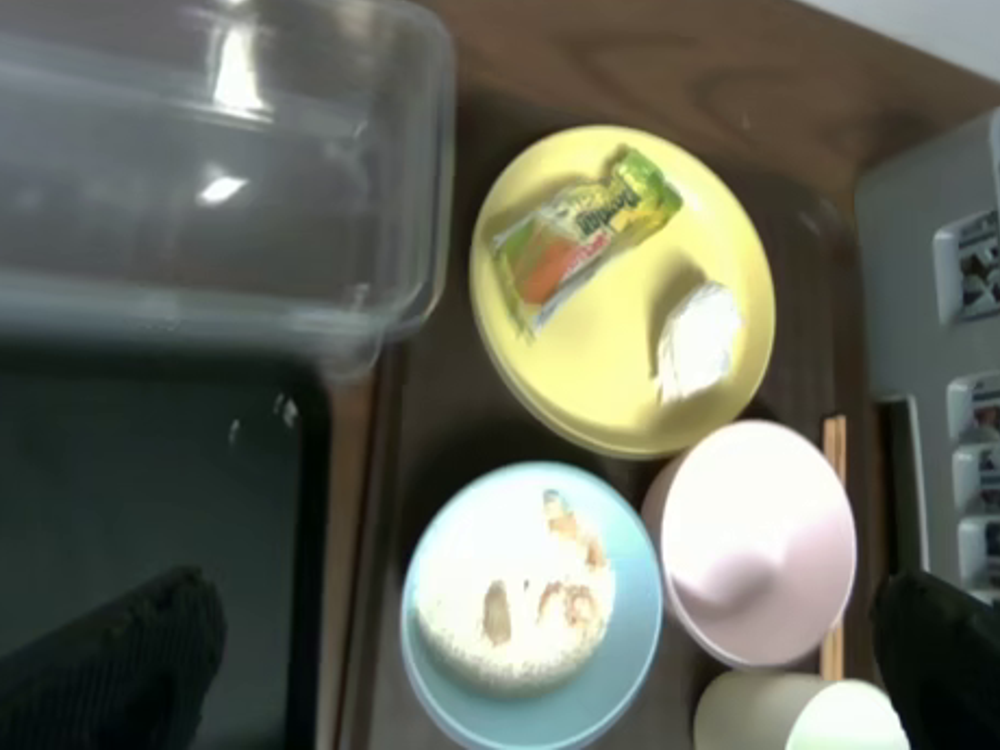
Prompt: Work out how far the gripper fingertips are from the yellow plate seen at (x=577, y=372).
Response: 286 mm.

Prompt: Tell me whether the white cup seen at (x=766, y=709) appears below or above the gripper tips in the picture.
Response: Below.

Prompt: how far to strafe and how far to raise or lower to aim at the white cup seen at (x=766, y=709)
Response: 101 mm right; 214 mm down.

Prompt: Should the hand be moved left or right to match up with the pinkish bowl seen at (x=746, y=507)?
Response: Right.

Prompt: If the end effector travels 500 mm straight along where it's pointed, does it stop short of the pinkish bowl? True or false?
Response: False.

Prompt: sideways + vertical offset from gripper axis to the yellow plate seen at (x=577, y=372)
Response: 16 mm right; 101 mm down.

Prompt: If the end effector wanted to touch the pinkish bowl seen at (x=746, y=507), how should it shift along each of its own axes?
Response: 112 mm right; 176 mm down; 248 mm forward.

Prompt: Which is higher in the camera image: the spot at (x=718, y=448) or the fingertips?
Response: The spot at (x=718, y=448).

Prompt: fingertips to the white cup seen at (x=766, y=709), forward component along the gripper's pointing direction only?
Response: 149 mm.

